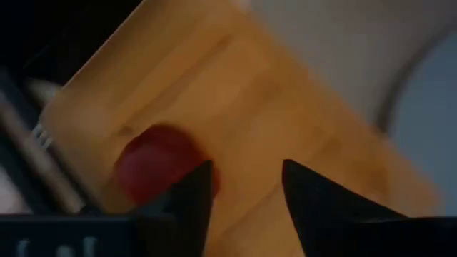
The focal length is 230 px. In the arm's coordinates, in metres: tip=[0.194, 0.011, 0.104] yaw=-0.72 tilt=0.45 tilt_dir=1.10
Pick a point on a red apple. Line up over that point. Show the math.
Red apple: at (153, 168)
Spot straight below the gripper: (255, 160)
Gap right in the image: about -0.080 m
Gap up in the image: about -0.004 m
Image right, in the arm's axes = (cos(yaw), sin(yaw)) = (cos(-0.72), sin(-0.72)) = (0.752, -0.659)
Image up, in the arm's axes = (-sin(yaw), cos(yaw)) = (0.659, 0.752)
Move = gap right * image right + gap up * image up = -0.080 * (0.752, -0.659) + (-0.004) * (0.659, 0.752) = (-0.063, 0.050) m
Target = tip + move = (0.194, 0.011) + (-0.063, 0.050) = (0.131, 0.061) m
Length of the move = sqrt((-0.063)^2 + 0.050^2) = 0.080 m
Lined up to begin with (within 0.02 m)? 0.080 >= 0.02, so no
